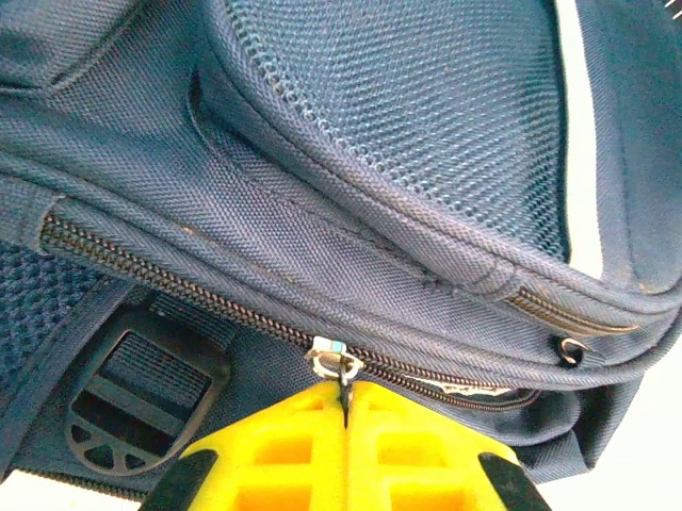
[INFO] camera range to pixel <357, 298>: 4 inches.
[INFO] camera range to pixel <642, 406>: 11 inches.
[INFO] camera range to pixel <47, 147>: 3 inches.
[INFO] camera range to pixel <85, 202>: 3 inches.
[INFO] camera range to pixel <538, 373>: 4 inches.
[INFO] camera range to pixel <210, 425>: 5 inches.
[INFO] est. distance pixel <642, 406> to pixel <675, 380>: 2 inches.
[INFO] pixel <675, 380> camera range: 12 inches.
